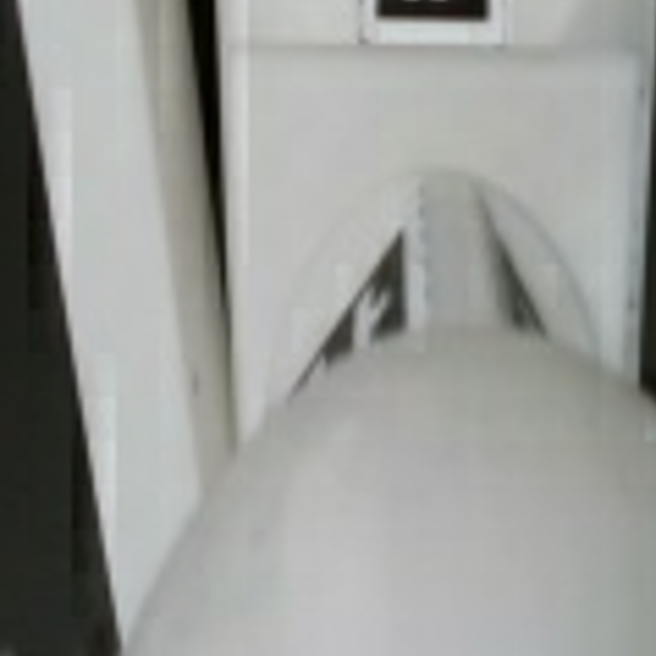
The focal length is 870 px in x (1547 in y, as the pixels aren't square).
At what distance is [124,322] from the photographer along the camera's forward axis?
0.17m

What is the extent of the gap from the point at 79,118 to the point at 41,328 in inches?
1.98

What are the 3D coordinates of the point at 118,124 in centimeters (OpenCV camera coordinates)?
(-3.7, -2.0, 15.5)

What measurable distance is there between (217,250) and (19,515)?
0.07m

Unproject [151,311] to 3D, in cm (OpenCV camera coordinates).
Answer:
(-3.2, -0.2, 16.4)

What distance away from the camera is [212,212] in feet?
0.57

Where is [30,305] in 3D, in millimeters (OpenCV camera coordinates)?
(-65, -3, 196)

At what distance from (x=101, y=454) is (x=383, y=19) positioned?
2.82 inches

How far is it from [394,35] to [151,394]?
6.0 cm

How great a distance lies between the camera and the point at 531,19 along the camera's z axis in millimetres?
150

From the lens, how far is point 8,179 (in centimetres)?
19.1

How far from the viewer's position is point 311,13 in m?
0.16

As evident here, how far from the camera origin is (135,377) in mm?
167

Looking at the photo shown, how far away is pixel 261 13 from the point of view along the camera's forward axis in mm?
163

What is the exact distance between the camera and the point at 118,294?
0.536ft

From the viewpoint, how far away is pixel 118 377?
0.17 m
